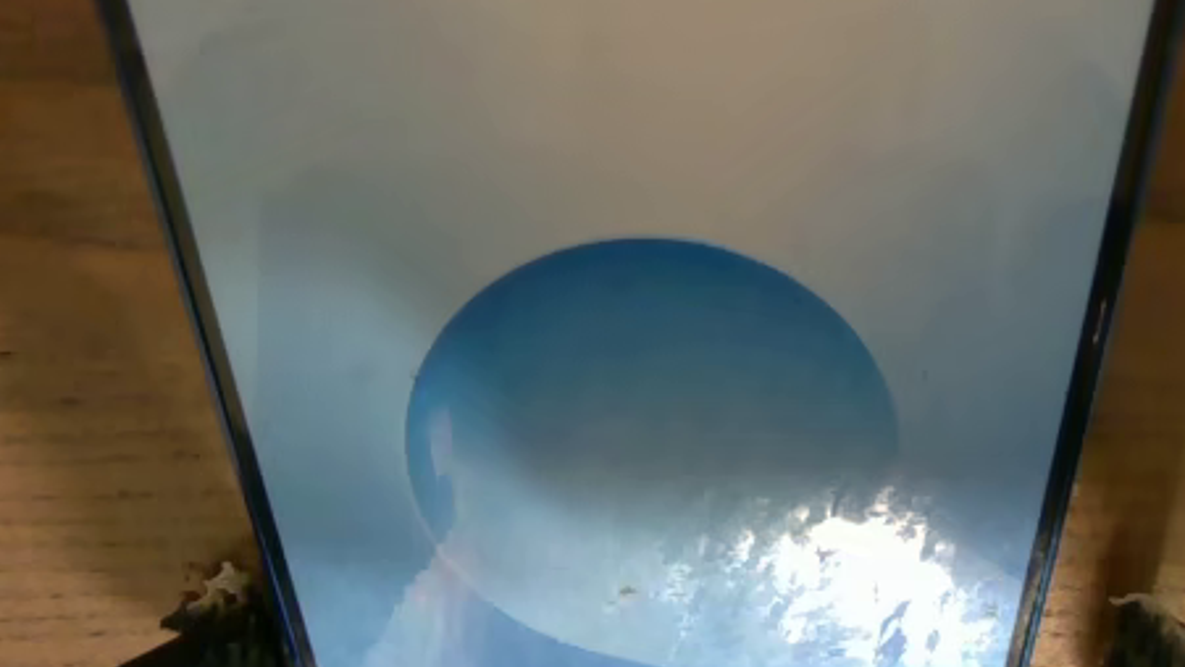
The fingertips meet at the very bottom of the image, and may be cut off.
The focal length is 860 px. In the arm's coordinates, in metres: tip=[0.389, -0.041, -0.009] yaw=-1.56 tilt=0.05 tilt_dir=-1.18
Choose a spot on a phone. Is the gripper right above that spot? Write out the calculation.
Phone: pixel (647, 166)
Where the gripper would land: (702, 661)
Error right in the picture ≈ -0.004 m
Error up in the picture ≈ 0.056 m
Picture right, in the arm's axes = (cos(yaw), sin(yaw)) = (cos(-1.56), sin(-1.56)) = (0.011, -1.000)
Picture up, in the arm's axes = (-sin(yaw), cos(yaw)) = (1.000, 0.011)
Move = error right · picture right + error up · picture up = -0.004 · (0.011, -1.000) + 0.056 · (1.000, 0.011) = (0.056, 0.005) m
New position = tip + move = (0.389, -0.041) + (0.056, 0.005) = (0.445, -0.036) m
Length of the move = √(0.056² + 0.005²) = 0.056 m
Lined up (within 0.02 m)? 0.056 ≥ 0.02, so no
